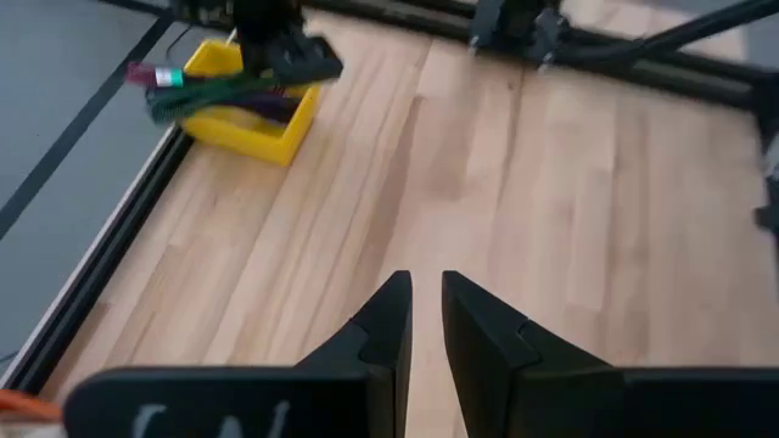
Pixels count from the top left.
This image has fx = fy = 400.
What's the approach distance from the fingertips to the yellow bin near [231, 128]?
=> 33.8 cm
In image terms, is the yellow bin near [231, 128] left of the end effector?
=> yes
